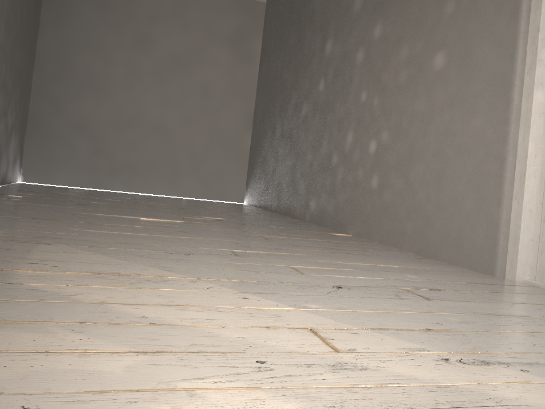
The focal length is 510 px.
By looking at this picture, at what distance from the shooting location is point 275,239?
9.44ft

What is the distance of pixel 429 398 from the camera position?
2.79 ft

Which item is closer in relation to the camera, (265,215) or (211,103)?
(265,215)

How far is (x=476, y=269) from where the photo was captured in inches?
97.2

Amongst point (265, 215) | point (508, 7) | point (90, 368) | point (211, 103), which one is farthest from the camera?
point (211, 103)

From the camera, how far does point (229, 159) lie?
643 centimetres

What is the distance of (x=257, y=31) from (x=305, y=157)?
8.47 feet

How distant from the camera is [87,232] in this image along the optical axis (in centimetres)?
230

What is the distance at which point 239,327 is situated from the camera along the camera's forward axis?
1.12 meters

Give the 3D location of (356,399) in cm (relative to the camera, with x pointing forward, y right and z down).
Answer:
(81, 13, 30)

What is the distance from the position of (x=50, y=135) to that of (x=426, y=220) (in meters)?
4.55

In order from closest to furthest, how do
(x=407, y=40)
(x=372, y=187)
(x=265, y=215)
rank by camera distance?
(x=407, y=40), (x=372, y=187), (x=265, y=215)

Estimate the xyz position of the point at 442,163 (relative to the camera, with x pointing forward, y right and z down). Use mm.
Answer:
(2761, 924, -224)

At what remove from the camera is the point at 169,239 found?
93.4 inches

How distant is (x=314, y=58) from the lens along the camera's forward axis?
4643 mm

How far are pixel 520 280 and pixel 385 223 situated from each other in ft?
3.48

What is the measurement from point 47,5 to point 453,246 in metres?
5.23

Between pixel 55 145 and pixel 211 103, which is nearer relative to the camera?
pixel 55 145

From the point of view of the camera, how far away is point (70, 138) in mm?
5813

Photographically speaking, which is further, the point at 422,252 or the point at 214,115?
the point at 214,115

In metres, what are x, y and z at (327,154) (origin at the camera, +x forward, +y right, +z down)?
(4.18, 0.46, -0.41)

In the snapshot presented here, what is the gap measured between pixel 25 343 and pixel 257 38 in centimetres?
603

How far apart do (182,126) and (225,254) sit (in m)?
4.33
